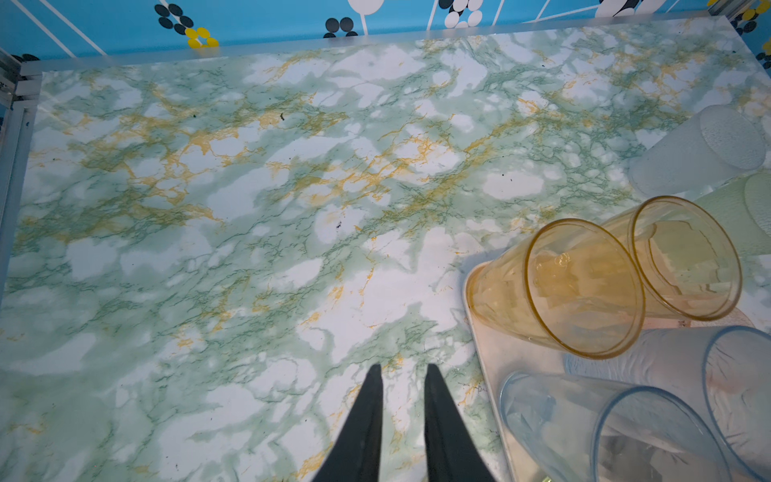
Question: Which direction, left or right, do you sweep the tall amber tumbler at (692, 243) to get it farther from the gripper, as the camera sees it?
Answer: right

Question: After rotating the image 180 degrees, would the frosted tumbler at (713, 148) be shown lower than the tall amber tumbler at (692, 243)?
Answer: yes

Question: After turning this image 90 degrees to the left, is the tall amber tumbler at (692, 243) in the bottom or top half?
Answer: top

